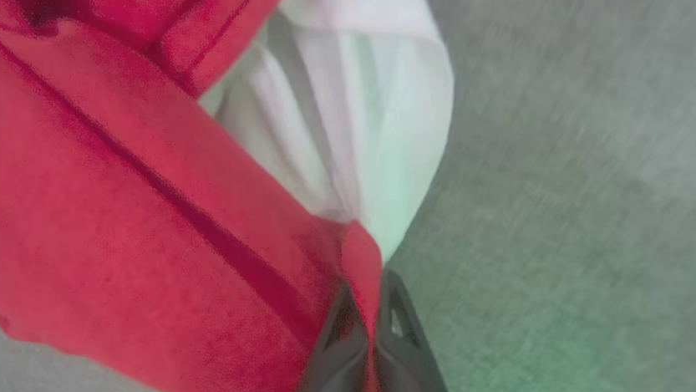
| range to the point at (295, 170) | 11.3 centimetres |
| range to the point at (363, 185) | 10.1 centimetres |
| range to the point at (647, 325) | 10.0 centimetres |
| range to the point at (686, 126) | 9.8 centimetres |
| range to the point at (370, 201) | 10.1 centimetres |
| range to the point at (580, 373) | 10.4 centimetres |
